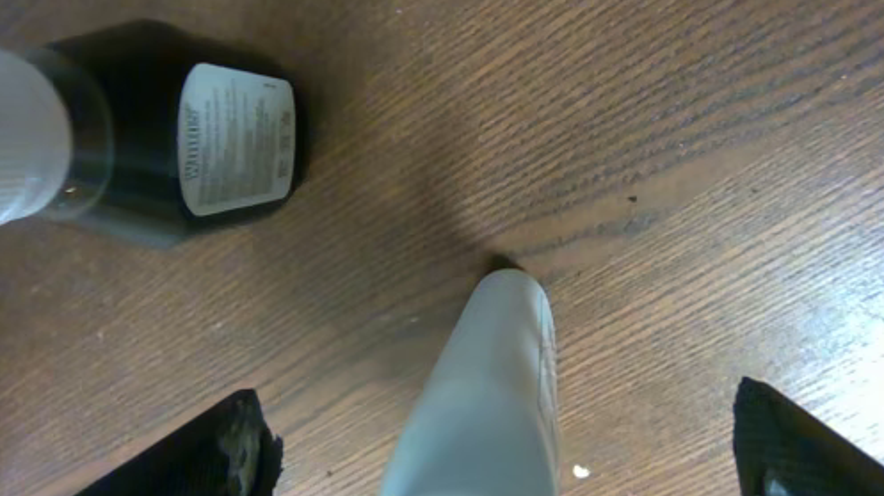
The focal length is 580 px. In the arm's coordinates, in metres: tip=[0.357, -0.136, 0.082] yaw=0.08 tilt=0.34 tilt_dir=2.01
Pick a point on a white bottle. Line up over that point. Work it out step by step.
White bottle: at (470, 482)
Going straight down, the gripper lands at: (473, 423)
Offset right in the image ~ 0.001 m
Offset up in the image ~ -0.004 m
Image right, in the arm's axes = (cos(yaw), sin(yaw)) = (cos(0.08), sin(0.08)) = (0.997, 0.080)
Image up, in the arm's axes = (-sin(yaw), cos(yaw)) = (-0.080, 0.997)
Move = offset right * image right + offset up * image up = 0.001 * (0.997, 0.080) + (-0.004) * (-0.080, 0.997) = (0.001, -0.004) m
New position = tip + move = (0.357, -0.136) + (0.001, -0.004) = (0.358, -0.140) m
Length of the move = sqrt(0.001**2 + (-0.004)**2) = 0.004 m
Lined up before moving (within 0.02 m)? 0.004 < 0.02, so yes
